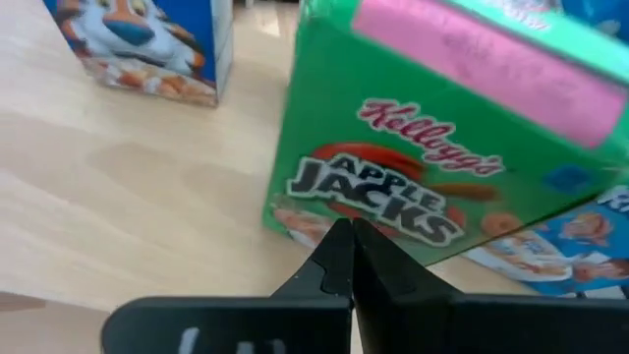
I'd like to know how much farther pixel [177, 180] is than pixel [503, 141] from where the camera is. Answer in a sentence.
Answer: Pixel [177, 180] is 10.0 cm farther back.
Going by depth from the camera, is pixel [423, 82] the nearer one relative to pixel [88, 91]? Write 1 for yes and 0 for no.
Answer: 1
Can you tell how far pixel [476, 109] is from the camera? Tell me briefly.
Answer: 6.2 cm from the camera.
